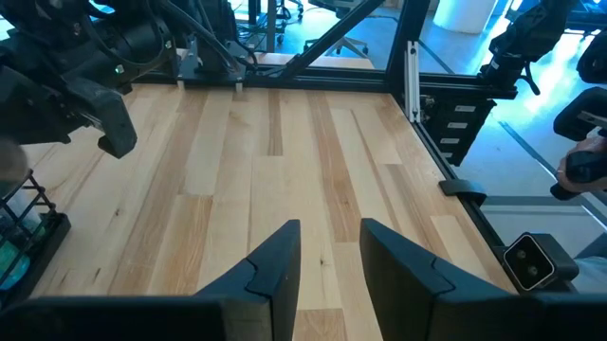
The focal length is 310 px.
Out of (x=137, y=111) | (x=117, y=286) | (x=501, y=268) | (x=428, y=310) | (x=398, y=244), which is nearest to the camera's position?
(x=428, y=310)

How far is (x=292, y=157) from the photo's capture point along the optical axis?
1.453 feet

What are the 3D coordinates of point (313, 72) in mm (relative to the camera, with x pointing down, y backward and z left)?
(-208, -632, -17)

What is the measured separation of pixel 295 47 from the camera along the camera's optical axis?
2908 millimetres

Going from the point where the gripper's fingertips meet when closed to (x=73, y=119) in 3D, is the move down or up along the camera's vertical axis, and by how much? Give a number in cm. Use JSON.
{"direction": "up", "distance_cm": 6.1}

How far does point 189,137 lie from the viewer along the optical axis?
0.46m

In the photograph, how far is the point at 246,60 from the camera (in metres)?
0.59

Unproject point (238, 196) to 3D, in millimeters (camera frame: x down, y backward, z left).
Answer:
(28, -376, 82)

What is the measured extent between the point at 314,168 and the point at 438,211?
0.559 ft

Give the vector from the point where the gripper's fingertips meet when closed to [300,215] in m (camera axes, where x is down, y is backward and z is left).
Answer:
(0.030, -0.252, 0.016)

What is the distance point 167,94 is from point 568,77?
420.1 centimetres

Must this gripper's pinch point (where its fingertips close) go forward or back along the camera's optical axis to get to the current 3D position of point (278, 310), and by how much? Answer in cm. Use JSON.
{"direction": "back", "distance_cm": 4.8}

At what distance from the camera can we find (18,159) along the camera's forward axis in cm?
23.3

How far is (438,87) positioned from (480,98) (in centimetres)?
9.9

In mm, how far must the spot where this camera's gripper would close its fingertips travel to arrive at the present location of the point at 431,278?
48

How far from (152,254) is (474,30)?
15.379ft

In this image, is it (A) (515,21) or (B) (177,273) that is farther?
(A) (515,21)

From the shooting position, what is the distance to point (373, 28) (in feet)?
11.61

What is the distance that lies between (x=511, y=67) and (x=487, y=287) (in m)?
0.72

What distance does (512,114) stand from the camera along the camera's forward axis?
97.85 inches

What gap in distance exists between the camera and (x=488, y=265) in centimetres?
33.0

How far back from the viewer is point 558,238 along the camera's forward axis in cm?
148.9

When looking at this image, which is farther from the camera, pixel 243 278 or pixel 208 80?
pixel 208 80

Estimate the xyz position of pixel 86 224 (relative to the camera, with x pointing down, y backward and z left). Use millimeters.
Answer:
(54, -325, 233)

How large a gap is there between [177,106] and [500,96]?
651 mm

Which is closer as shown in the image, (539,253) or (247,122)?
(539,253)

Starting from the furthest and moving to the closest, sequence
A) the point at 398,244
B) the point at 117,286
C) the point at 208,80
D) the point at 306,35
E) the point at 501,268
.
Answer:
the point at 306,35, the point at 208,80, the point at 501,268, the point at 117,286, the point at 398,244
